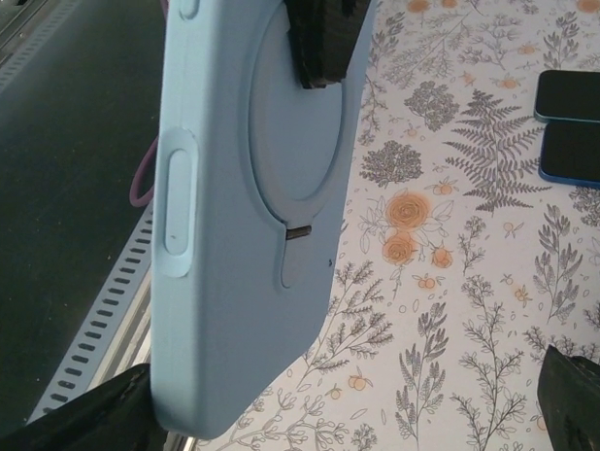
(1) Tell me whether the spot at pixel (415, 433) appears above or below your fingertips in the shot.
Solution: Below
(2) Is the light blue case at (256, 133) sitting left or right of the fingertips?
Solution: Left
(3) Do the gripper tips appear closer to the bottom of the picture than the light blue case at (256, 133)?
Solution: Yes
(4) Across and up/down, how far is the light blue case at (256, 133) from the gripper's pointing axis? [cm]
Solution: 2.1 cm to the left, 5.5 cm up
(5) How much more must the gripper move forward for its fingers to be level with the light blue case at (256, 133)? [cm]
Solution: 1.0 cm
